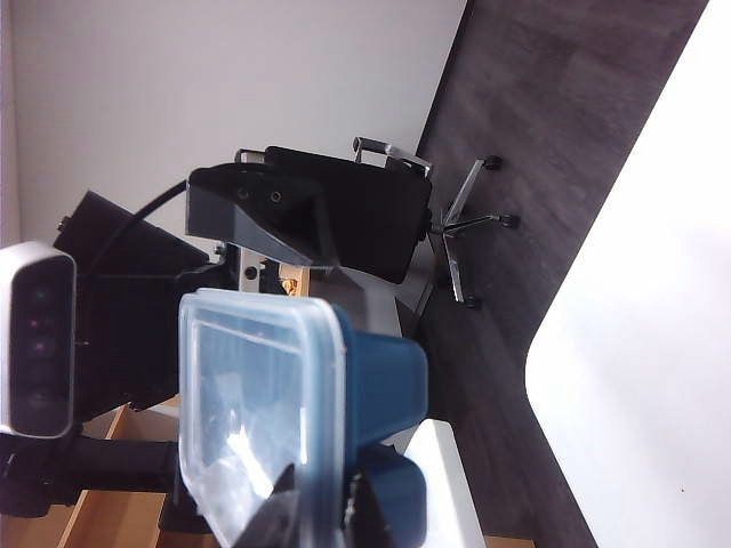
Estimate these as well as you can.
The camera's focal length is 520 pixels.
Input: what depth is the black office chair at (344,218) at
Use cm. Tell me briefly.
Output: Looks like 204.6 cm.
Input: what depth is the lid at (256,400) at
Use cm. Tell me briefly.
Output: Looks like 13.5 cm.
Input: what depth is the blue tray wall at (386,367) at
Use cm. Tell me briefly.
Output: Looks like 12.3 cm.
